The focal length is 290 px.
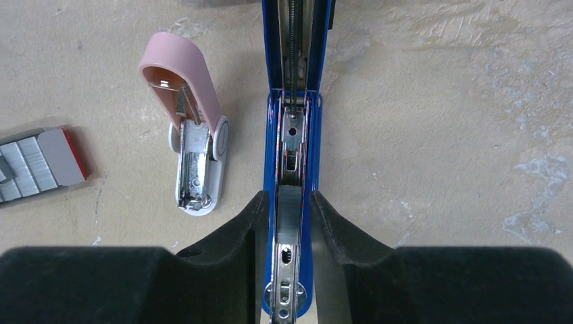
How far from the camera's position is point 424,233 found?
190 mm

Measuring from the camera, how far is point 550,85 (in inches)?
6.60

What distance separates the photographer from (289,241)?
16.3 centimetres

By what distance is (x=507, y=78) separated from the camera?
16.8 cm

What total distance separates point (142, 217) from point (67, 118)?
78 millimetres

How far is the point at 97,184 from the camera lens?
19.2cm

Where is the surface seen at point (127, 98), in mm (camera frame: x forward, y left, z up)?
(180, 101, 42)

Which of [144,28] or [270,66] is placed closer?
[270,66]

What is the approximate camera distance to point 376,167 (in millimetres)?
182

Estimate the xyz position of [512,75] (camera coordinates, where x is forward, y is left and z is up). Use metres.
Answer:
(0.167, -0.127, 0.053)

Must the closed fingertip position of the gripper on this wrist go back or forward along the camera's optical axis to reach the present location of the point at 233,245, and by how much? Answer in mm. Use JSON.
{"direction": "back", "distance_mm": 70}

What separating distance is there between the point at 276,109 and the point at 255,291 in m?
0.093

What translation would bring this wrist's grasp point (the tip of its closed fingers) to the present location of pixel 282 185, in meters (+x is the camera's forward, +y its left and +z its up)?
(0.007, 0.004, 0.005)

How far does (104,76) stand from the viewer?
17.7 centimetres

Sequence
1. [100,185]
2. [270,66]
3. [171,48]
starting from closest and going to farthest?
[171,48] → [270,66] → [100,185]

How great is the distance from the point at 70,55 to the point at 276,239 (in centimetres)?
16.6

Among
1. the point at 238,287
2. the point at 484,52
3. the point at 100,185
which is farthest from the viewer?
the point at 100,185

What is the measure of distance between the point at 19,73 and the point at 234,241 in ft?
0.643

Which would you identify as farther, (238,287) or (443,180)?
(443,180)

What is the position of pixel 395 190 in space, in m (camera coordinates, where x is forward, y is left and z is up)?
(0.185, -0.065, -0.015)

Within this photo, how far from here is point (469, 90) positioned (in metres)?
0.170

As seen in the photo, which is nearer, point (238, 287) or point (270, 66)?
point (238, 287)

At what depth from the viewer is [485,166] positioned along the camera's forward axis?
17.9 cm

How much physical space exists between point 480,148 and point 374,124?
67mm

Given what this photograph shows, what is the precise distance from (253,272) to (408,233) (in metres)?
0.136

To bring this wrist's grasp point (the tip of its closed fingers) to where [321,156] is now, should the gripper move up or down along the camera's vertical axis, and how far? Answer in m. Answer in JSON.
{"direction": "up", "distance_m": 0.022}

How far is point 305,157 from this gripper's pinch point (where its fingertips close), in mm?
22
